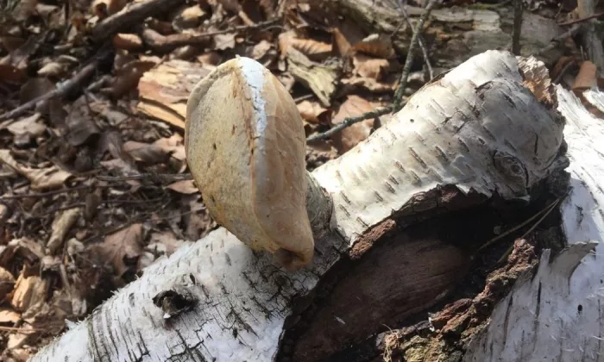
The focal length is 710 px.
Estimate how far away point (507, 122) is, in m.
0.415
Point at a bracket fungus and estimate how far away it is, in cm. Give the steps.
Pixel: (250, 159)
Opposite edges: (221, 65), (286, 267)
Apparent span = sqrt((286 - 221)^2 + (267 - 65)^2) = 212 px
True span ≈ 11.0 cm
Depth = focal length * true span / apparent span = 710 * 11.0 / 212 = 36.8 cm
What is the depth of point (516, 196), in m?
0.417
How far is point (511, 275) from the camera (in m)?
0.401
